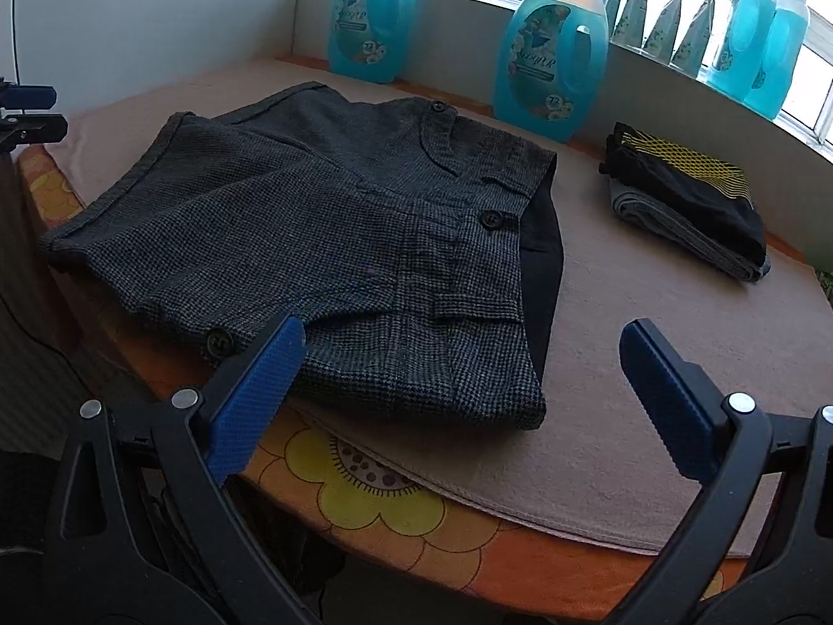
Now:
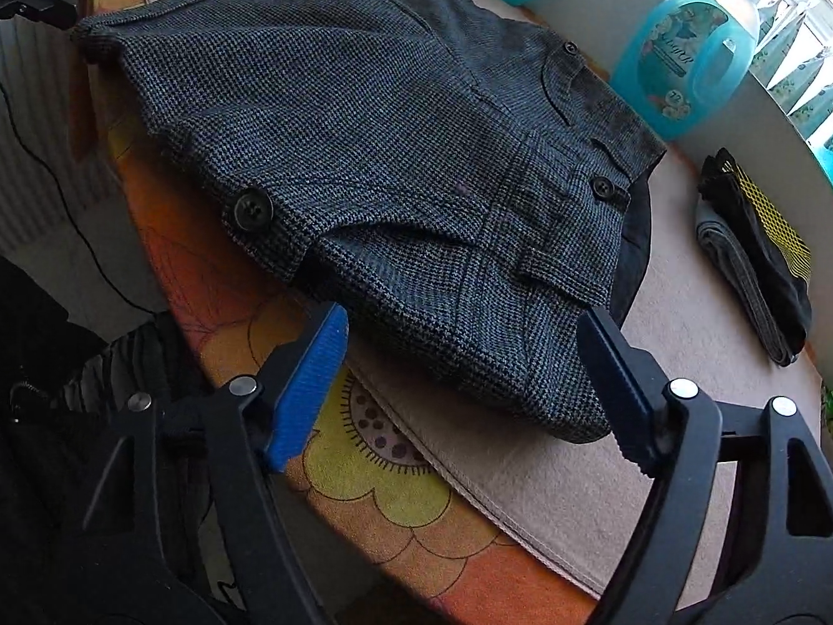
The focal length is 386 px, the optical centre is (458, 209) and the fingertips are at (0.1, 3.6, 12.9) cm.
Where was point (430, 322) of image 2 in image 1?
[362, 376]
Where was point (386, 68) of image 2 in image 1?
[283, 199]
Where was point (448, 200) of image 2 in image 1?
[362, 284]
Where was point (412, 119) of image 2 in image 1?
[316, 232]
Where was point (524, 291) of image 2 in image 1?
[444, 329]
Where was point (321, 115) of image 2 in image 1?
[246, 257]
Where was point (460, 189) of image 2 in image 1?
[369, 272]
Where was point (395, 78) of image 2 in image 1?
[293, 205]
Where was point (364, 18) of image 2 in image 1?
[254, 163]
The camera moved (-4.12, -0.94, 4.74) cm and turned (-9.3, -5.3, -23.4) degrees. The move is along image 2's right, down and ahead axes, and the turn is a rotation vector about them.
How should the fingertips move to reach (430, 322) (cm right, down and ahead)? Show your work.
In image 1: (362, 376)
Lens distortion: too large to triangulate
Depth ~ 13.0 cm
Right of the camera = (x - centre x) * depth / focal length = (430 - 458) * 13.0 / 386 = -0.9 cm
Down from the camera = (y - centre y) * depth / focal length = (322 - 209) * 13.0 / 386 = 3.8 cm
From the fingertips = (right, down, depth) - fingertips = (-0.9, 3.8, 13.0) - (0.1, 3.6, 12.9) = (-1.0, 0.2, 0.1) cm
Would closing now pinch that exact spot? yes
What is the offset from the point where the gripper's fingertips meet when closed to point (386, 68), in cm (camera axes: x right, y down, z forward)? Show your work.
In image 1: (283, 199)
Lens distortion: too large to triangulate
Depth ~ 23.0 cm
Right of the camera ~ -4.5 cm
Down from the camera ~ -9.0 cm
From the fingertips = (right, down, depth) - fingertips = (-4.5, -9.0, 23.0) - (0.1, 3.6, 12.9) = (-4.6, -12.6, 10.1) cm
Would closing now pinch that exact spot? no
